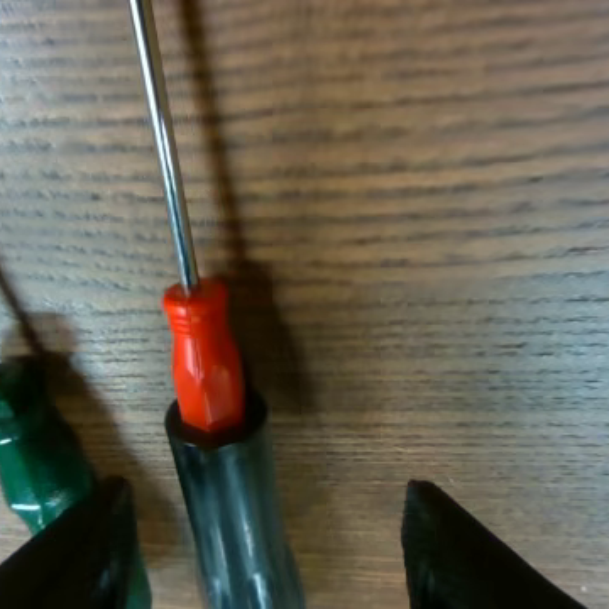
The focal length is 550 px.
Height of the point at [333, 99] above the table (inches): 0.0
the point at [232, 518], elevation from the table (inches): 0.8
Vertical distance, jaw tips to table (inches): 0.7
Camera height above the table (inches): 3.2
